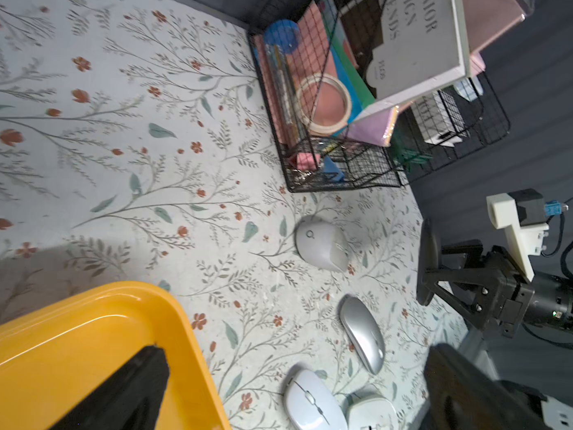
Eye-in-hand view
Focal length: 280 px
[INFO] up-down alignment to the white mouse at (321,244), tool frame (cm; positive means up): -15.0
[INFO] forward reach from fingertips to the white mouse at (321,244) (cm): 27.8
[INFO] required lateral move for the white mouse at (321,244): right
